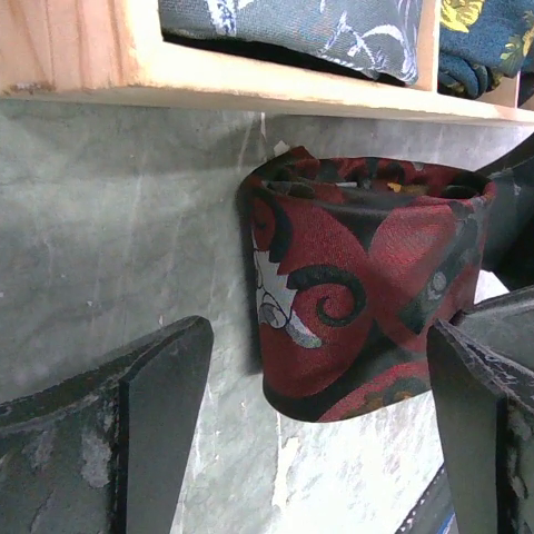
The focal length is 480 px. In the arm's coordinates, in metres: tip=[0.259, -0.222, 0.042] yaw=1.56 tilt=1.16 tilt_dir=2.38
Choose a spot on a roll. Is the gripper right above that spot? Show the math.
Roll: at (355, 289)
Where the gripper would land: (316, 326)
Error right in the picture ~ 0.002 m
Error up in the picture ~ 0.013 m
Picture right, in the arm's axes = (cos(yaw), sin(yaw)) = (cos(1.56), sin(1.56)) = (0.011, 1.000)
Picture up, in the arm's axes = (-sin(yaw), cos(yaw)) = (-1.000, 0.011)
Move = error right * picture right + error up * picture up = 0.002 * (0.011, 1.000) + 0.013 * (-1.000, 0.011) = (-0.013, 0.002) m
Target = tip + move = (0.259, -0.222) + (-0.013, 0.002) = (0.246, -0.220) m
Length of the move = sqrt((-0.013)**2 + 0.002**2) = 0.013 m
Lined up (within 0.02 m)? 0.013 < 0.02, so yes
